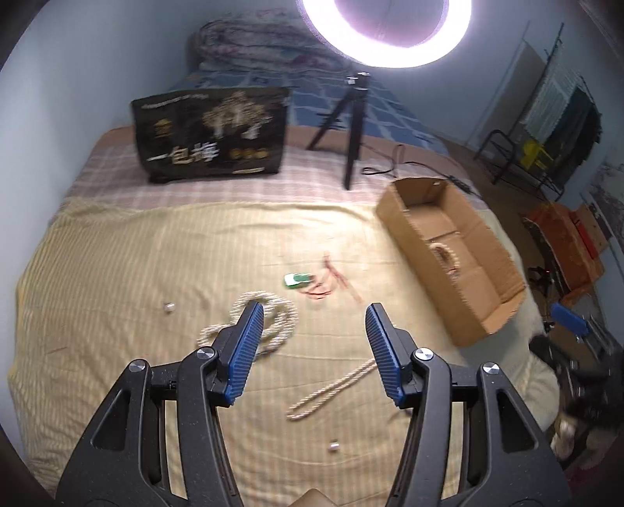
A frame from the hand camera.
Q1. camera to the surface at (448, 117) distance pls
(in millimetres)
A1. 1592 mm

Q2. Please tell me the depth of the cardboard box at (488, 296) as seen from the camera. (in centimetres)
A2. 31.9 cm

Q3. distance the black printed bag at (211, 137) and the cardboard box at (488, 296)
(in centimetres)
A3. 50.8 cm

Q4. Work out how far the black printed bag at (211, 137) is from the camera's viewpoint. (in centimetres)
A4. 30.6 cm

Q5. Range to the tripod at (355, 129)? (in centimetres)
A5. 36.3 cm

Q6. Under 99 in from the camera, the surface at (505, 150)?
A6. Yes

